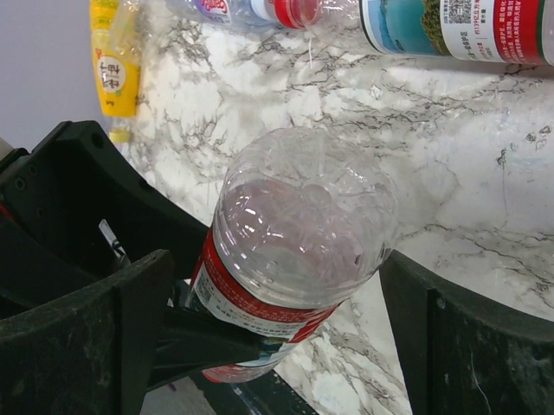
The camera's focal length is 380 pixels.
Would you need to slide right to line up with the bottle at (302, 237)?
yes
